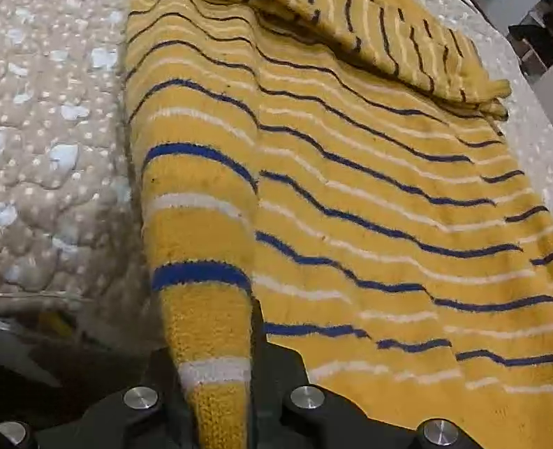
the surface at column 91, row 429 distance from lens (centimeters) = 7
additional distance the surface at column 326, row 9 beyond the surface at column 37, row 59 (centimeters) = 11
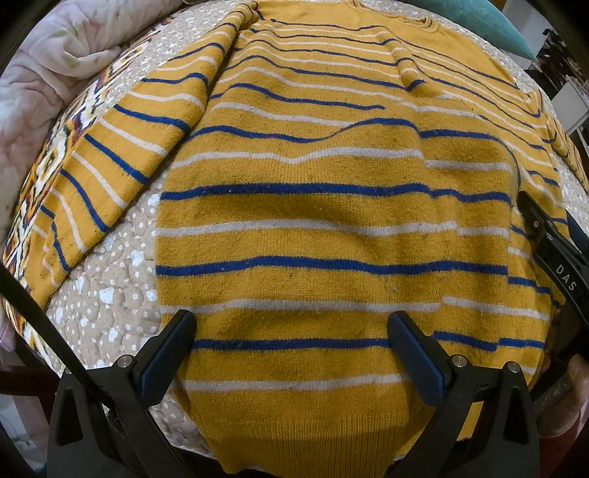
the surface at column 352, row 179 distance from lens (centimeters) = 10
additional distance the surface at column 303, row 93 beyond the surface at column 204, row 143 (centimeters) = 2
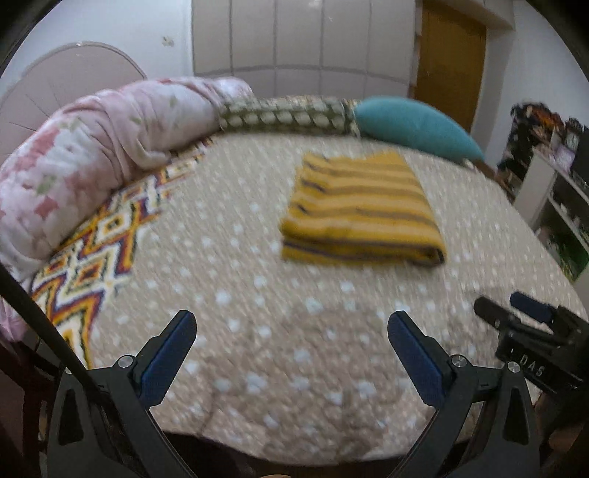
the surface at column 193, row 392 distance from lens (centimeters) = 15
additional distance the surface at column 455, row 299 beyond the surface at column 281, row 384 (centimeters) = 6
